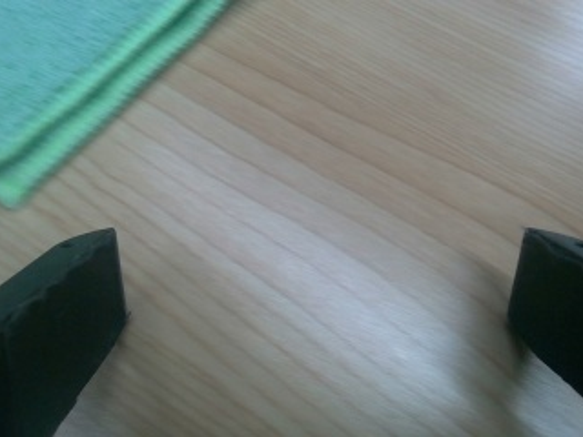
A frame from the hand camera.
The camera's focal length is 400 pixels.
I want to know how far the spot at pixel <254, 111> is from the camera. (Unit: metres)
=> 0.123 m
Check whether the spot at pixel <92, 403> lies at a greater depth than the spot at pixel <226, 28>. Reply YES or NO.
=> NO
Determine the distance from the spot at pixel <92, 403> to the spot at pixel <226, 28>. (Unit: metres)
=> 0.123 m
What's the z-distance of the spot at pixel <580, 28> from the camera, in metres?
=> 0.140 m
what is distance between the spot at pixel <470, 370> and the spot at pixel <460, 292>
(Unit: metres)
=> 0.018 m
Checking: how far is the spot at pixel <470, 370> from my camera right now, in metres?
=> 0.092 m
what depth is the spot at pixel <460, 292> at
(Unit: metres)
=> 0.100 m
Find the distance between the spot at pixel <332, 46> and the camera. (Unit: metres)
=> 0.135 m
